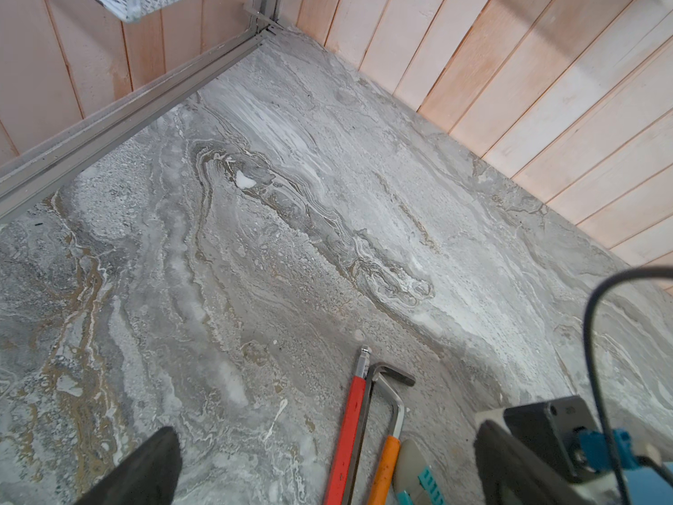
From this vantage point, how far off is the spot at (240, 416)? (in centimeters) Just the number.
20.7
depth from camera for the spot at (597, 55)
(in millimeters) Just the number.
424
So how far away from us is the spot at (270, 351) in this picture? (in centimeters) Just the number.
23.7
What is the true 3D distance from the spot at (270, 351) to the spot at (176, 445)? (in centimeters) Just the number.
15.0
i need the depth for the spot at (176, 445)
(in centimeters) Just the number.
8.8
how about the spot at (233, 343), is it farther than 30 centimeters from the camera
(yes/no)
no
